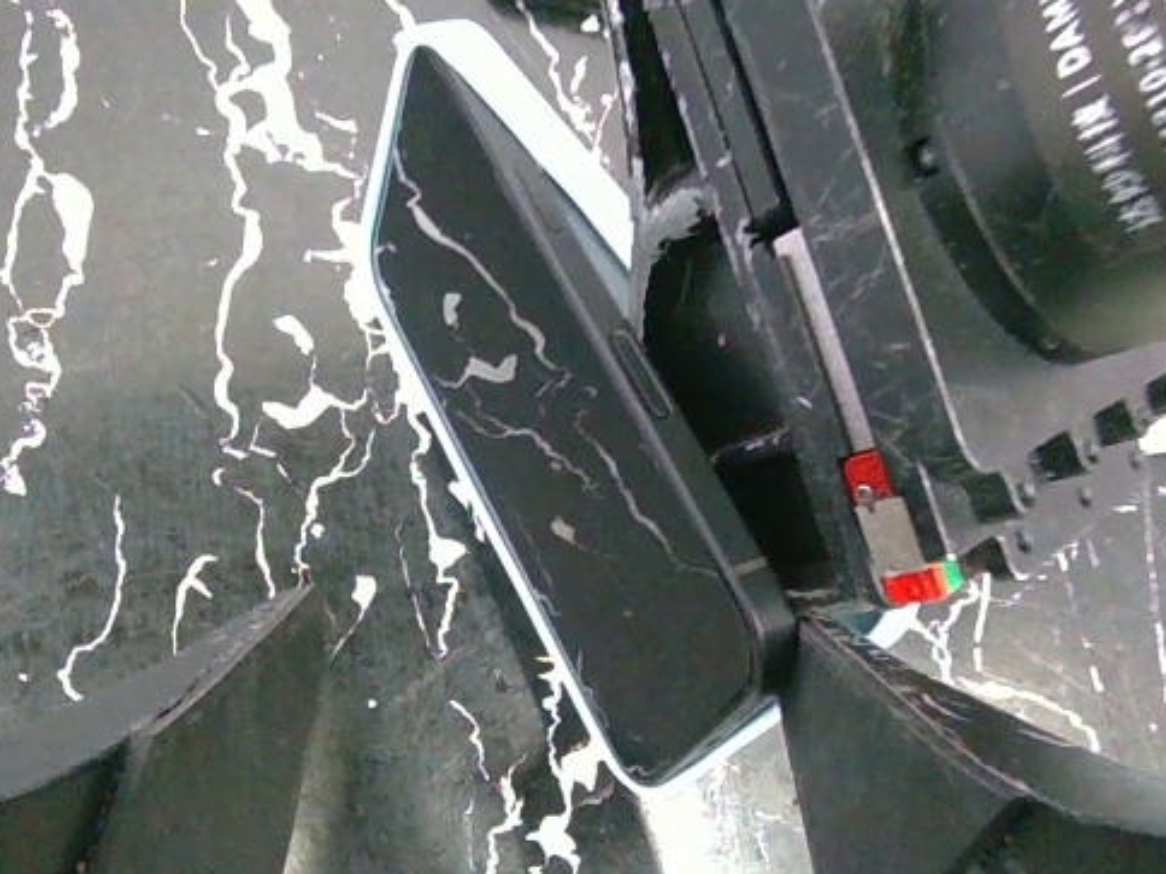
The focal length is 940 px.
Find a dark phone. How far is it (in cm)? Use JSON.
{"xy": [654, 593], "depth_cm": 15.4}
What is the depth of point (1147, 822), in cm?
6.8
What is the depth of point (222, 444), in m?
0.224
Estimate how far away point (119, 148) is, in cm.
24.2
